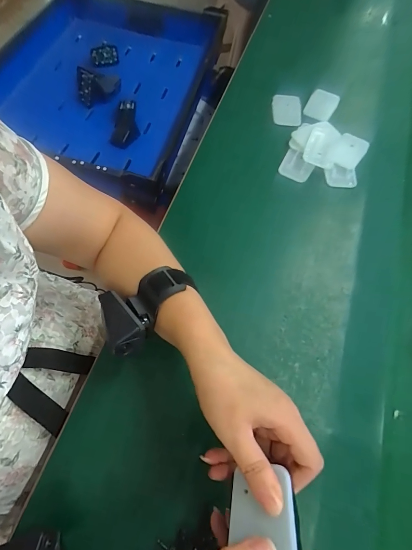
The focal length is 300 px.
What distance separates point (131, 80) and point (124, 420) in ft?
2.666

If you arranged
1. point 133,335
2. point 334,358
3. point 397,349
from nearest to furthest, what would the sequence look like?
point 133,335 → point 334,358 → point 397,349

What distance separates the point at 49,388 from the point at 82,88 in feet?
2.211

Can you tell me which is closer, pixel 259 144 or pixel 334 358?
pixel 334 358

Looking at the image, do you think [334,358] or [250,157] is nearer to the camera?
[334,358]

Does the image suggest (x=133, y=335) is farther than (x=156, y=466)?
No

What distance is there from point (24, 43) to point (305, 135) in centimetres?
77.5

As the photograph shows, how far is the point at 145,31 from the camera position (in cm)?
82.5

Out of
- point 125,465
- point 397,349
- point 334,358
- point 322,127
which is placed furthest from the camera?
point 322,127

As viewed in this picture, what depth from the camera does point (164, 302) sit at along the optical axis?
25.6 cm

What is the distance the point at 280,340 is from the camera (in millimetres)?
339

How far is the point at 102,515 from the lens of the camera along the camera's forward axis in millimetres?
249

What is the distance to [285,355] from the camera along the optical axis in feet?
1.088

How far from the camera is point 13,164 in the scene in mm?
209

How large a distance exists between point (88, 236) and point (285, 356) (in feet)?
0.792

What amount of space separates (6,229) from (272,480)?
247mm

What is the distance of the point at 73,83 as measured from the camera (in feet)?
2.494

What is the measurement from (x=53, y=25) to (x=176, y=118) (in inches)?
16.07

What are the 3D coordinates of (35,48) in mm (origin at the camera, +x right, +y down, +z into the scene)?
(-432, -570, 764)

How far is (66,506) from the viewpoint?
0.247 metres

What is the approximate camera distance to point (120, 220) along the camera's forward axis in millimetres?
320

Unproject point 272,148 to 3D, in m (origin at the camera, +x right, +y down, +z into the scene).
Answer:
(0.098, -0.188, 0.470)

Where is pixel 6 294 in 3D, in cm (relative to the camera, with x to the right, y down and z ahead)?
(-15.7, 1.5, 22.7)
